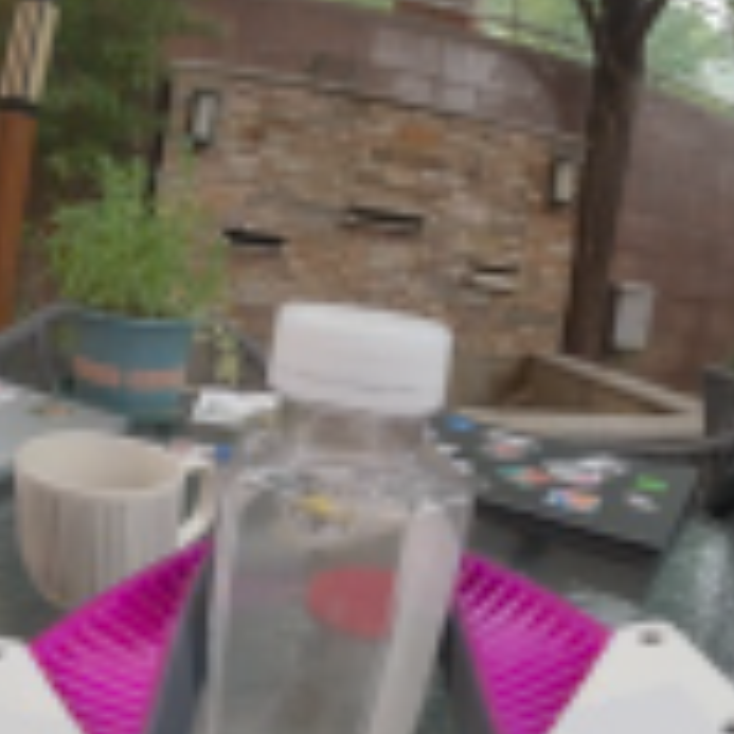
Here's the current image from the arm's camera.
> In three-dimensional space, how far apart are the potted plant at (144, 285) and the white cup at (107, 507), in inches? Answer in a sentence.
Measured in 3D, the distance from the potted plant at (144, 285) to the white cup at (107, 507) is 16.0 inches.
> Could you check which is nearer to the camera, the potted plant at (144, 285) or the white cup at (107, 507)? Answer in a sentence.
Between the potted plant at (144, 285) and the white cup at (107, 507), the one that comes first in depth is the white cup.
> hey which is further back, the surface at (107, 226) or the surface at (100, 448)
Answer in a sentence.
Out of the surface at (107, 226) and the surface at (100, 448), the one further from the camera is the surface at (107, 226).
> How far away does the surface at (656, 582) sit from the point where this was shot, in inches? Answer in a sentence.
The camera is separated from the surface at (656, 582) by 16.7 inches.
